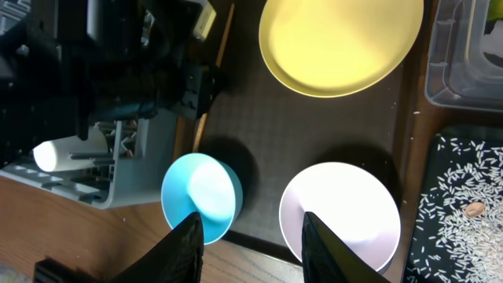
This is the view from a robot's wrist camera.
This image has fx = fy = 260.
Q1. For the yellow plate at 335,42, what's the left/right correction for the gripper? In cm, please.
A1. Right by 10.6 cm.

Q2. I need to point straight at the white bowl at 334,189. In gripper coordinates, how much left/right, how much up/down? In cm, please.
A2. Right by 9.7 cm and down by 10.3 cm.

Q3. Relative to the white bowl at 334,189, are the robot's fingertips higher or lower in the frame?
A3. Lower.

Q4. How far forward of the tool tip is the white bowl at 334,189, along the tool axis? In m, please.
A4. 0.173 m.

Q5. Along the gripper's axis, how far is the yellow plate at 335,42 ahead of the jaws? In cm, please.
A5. 26.6 cm.

